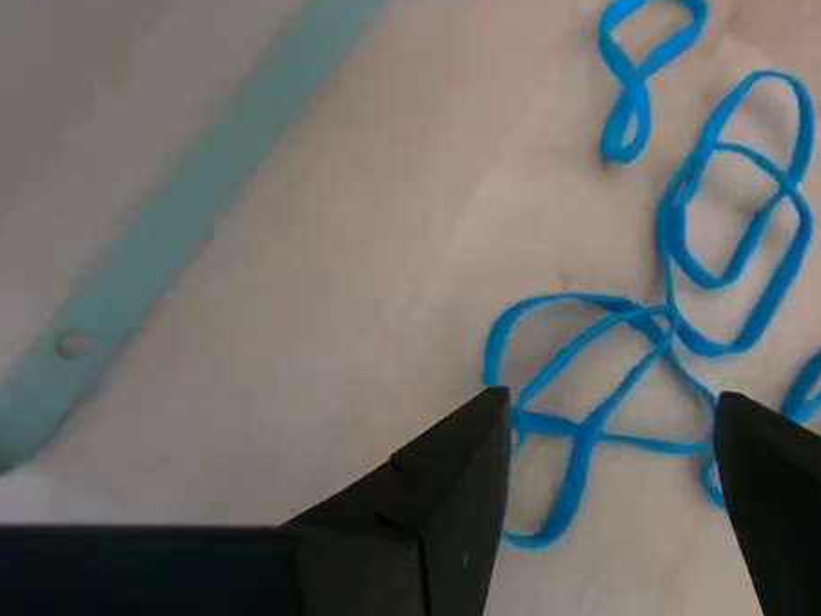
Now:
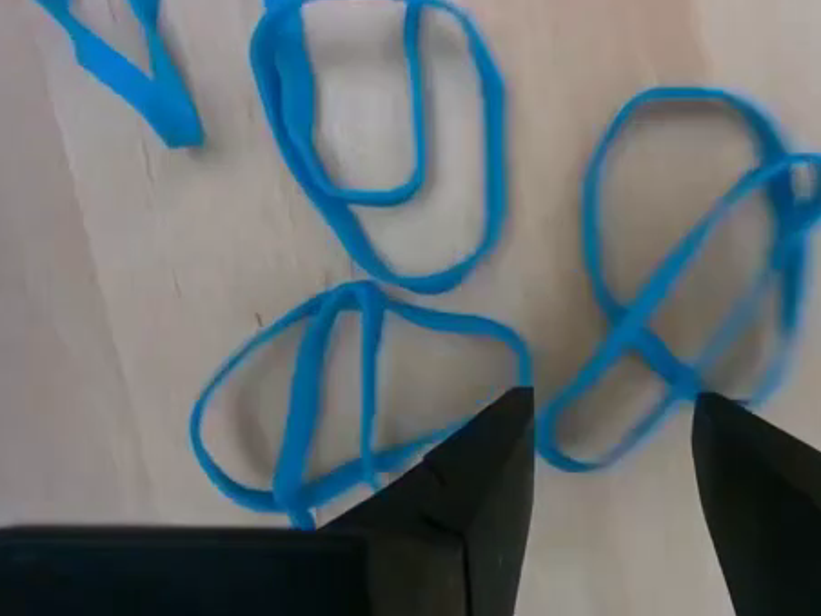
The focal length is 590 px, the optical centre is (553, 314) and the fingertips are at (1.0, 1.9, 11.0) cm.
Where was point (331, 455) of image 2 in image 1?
[566, 407]
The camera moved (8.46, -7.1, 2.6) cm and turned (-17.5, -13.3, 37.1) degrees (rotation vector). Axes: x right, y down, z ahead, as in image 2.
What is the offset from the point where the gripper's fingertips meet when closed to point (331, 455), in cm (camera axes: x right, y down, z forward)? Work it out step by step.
In image 1: (566, 407)
Lens distortion: small
With the camera's turn undone = (566, 407) rotated by (17.5, 13.3, -37.1) degrees = (696, 164)
Disparity in x = 696 - 331 = 365 px
Pixels from centre = 696 - 553 = 143 px
Depth = (focal length × move right - pixels from centre × move ahead) / disparity = (590 × 8.46 - 143 × 2.6) / 365 = (4991.4 - 371.8) / 365 = 4619.6 / 365 = 12.7 cm
Right of the camera = (x - centre x) × depth / focal length = (331 - 553) × 12.7 / 590 = -4.8 cm
Down from the camera = (y - centre y) × depth / focal length = (455 - 314) × 12.7 / 590 = 3.0 cm
Offset = (right, down, depth) - fingertips = (-4.8, 3.0, 12.7) - (1.0, 1.9, 11.0) = (-5.8, 1.1, 1.7) cm
Between the fingers? no
